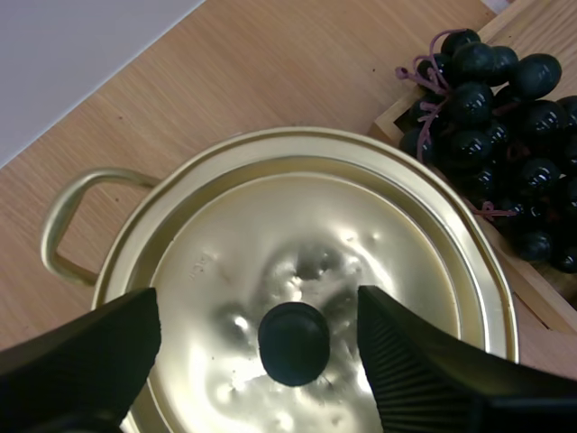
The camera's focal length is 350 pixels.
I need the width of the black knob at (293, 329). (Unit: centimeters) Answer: 2.4
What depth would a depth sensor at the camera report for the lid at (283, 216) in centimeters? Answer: 15.2
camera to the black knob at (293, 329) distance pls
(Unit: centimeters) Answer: 11.6
